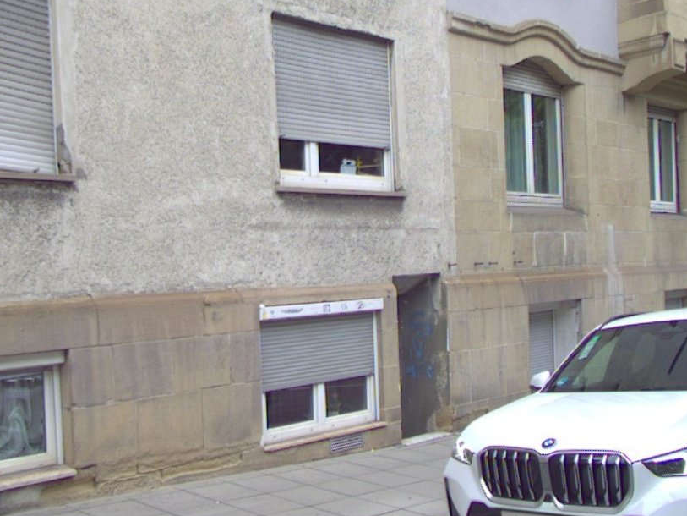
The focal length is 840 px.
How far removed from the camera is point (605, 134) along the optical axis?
13.2m

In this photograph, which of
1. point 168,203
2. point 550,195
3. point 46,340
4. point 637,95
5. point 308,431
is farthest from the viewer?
point 637,95

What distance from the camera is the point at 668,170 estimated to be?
1598cm

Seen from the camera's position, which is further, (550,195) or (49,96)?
(550,195)

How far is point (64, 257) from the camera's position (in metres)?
6.50

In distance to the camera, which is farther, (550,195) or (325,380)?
(550,195)

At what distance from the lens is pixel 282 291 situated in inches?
319

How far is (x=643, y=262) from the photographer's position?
45.7 feet

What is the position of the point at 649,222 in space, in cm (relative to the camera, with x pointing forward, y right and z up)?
(1414, 477, 52)

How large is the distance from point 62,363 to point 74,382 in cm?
22

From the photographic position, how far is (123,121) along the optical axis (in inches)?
274

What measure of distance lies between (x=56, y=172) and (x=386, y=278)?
4.08 meters

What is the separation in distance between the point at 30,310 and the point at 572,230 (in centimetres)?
839

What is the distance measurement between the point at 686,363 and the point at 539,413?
225cm

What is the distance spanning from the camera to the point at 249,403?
7.72 metres

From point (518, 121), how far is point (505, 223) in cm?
203

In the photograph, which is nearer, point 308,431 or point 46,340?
point 46,340

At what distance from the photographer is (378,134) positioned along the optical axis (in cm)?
951

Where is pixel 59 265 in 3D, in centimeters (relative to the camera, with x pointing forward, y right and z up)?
(645, -226, -5)

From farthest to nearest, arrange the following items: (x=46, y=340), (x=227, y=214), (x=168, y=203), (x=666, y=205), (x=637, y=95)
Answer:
(x=666, y=205) > (x=637, y=95) > (x=227, y=214) > (x=168, y=203) > (x=46, y=340)

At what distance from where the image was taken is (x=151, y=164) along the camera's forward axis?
713cm

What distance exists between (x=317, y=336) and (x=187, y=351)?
1.71 meters

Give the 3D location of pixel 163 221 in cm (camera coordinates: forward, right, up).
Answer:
(723, -158, 31)
